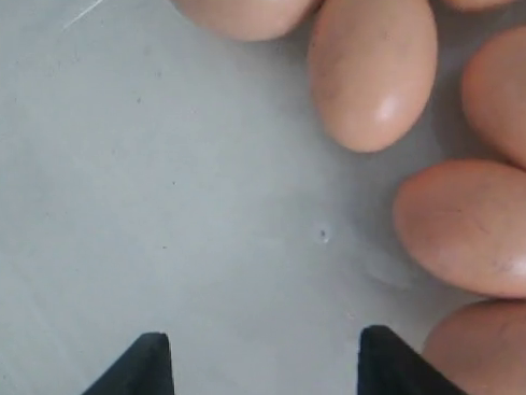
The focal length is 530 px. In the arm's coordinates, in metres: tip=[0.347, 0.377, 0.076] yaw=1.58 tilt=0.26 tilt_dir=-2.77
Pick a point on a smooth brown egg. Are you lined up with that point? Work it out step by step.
Smooth brown egg: at (525, 357)
Spot straight below the gripper: (278, 277)
Gap right in the picture ≈ 0.076 m
Gap up in the picture ≈ -0.011 m
Picture right, in the arm's axes = (cos(yaw), sin(yaw)) = (cos(1.58), sin(1.58)) = (-0.009, 1.000)
Picture up, in the arm's axes = (-sin(yaw), cos(yaw)) = (-1.000, -0.009)
Move = gap right × picture right + gap up × picture up = 0.076 × (-0.009, 1.000) + (-0.011) × (-1.000, -0.009) = (0.010, 0.076) m
Target = tip + move = (0.347, 0.377) + (0.010, 0.076) = (0.357, 0.453) m
Distance to move = √(0.010² + 0.076²) = 0.077 m
Lined up (within 0.02 m)? 0.077 ≥ 0.02, so no
